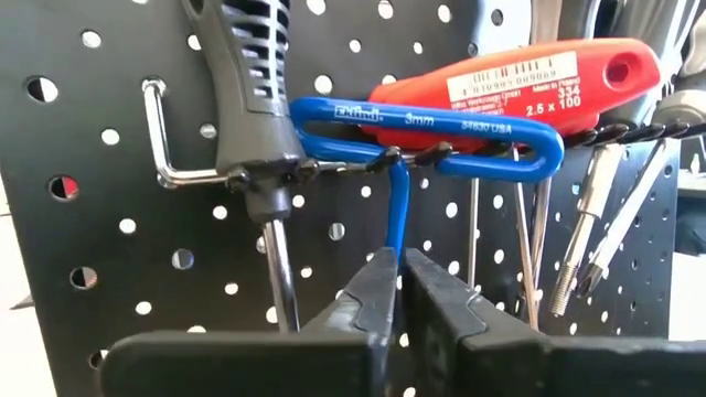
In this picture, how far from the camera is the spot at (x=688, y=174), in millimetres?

1669

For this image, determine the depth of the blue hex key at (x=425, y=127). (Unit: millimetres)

100

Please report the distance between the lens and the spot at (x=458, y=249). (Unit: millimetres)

149

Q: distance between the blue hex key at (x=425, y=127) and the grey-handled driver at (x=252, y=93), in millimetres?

47

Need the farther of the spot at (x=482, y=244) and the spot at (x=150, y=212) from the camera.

spot at (x=482, y=244)

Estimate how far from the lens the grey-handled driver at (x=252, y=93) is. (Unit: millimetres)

86

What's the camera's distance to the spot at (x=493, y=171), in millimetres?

104

